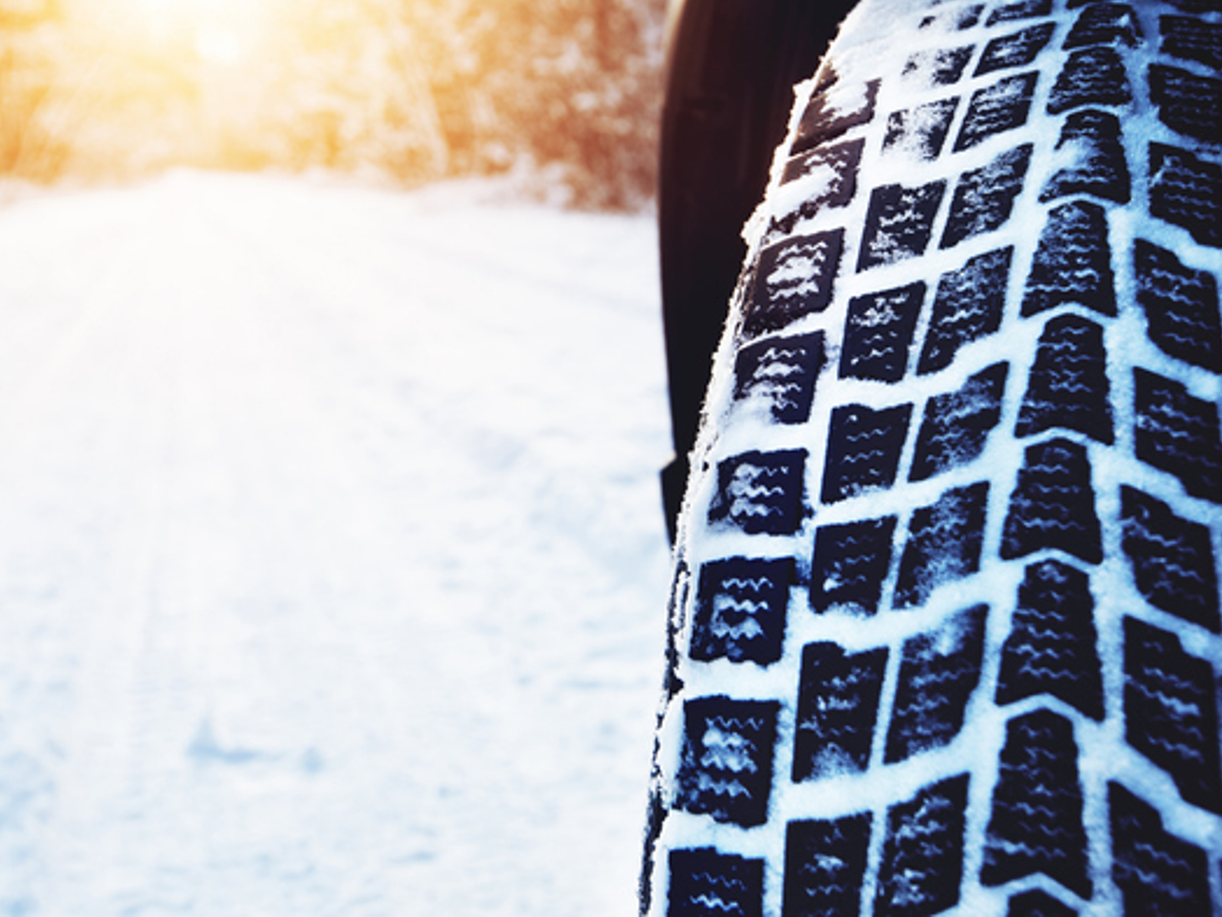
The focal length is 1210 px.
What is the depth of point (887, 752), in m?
0.267
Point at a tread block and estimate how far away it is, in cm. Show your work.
Location: (1038, 806)
Edges: (1036, 873), (1038, 710)
Size in the image = sqrt((1038 - 1036)^2 + (873 - 710)^2) = 163 px
True size: about 3.4 cm
Depth = focal length * true size / size in the image = 1210 * 3.4 / 163 = 25.2 cm
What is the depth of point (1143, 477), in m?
0.267
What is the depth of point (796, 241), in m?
0.338
